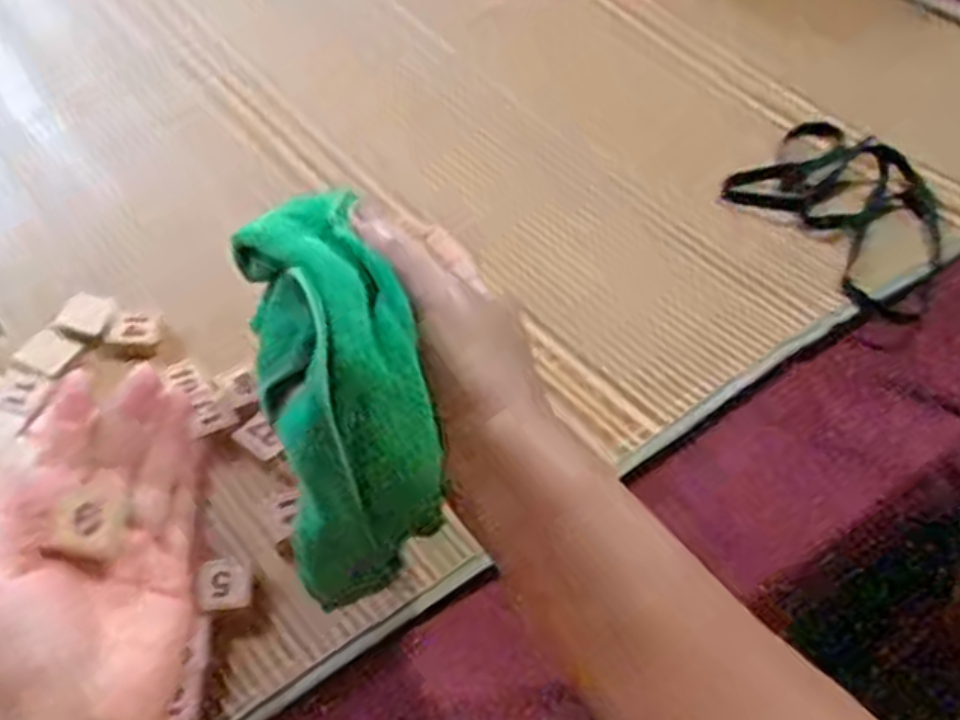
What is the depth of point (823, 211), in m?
0.646
